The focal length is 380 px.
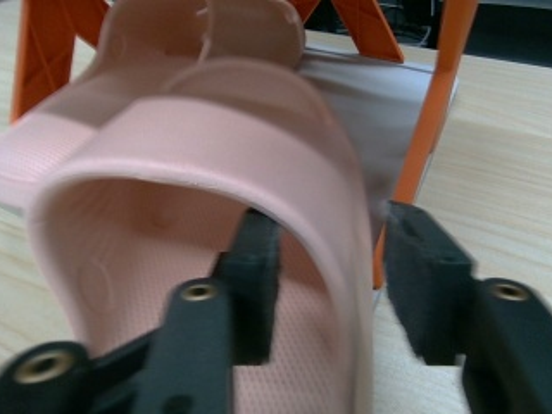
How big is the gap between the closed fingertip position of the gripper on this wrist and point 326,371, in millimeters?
50

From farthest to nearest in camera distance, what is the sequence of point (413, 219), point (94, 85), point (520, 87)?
point (520, 87)
point (94, 85)
point (413, 219)

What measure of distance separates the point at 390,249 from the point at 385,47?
26.7 cm

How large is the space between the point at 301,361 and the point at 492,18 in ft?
3.83

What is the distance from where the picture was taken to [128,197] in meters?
0.15

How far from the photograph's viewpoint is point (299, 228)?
0.09 metres

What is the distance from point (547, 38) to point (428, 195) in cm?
96.3

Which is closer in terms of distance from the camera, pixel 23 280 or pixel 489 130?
pixel 23 280

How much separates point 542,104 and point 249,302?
12.37 inches

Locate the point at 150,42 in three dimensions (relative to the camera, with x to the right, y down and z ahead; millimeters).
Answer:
(-85, -112, 260)

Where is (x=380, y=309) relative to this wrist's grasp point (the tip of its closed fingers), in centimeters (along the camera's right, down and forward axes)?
(3.1, 3.9, 5.3)

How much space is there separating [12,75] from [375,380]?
0.39 meters

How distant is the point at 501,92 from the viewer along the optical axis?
295 millimetres

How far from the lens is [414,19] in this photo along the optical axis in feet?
6.31

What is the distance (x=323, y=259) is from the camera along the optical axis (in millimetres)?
93

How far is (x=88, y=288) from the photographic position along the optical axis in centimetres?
14.4

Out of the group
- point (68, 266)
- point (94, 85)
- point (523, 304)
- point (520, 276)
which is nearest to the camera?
point (523, 304)

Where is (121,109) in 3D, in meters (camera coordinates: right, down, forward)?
(-0.086, -0.055, 0.216)

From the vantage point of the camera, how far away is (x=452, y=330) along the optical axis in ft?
0.24

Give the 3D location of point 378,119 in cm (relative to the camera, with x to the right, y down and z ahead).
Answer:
(7.0, -6.0, 25.3)

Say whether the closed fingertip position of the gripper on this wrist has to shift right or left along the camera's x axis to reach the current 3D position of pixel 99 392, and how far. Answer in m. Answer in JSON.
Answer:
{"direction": "left", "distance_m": 0.044}

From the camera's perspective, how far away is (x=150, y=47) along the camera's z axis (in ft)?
0.86

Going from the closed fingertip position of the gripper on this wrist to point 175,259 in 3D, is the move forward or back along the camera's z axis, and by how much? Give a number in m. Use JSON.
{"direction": "forward", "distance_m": 0.059}

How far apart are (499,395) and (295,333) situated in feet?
0.27

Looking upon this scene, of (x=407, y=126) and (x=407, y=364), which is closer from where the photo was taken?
(x=407, y=364)

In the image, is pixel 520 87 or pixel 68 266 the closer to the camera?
pixel 68 266

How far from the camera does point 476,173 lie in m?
0.23
